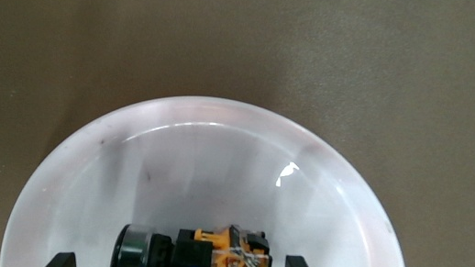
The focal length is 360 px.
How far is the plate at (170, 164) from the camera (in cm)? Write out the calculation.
True span: about 17.0 cm
Edges: (7, 225), (389, 223)
Apparent span = sqrt((389 - 7)^2 + (225 - 223)^2) = 382 px
Depth = focal length * true span / apparent span = 360 * 17.0 / 382 = 16.0 cm
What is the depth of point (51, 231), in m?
0.175
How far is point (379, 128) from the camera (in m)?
0.162
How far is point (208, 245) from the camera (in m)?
0.151
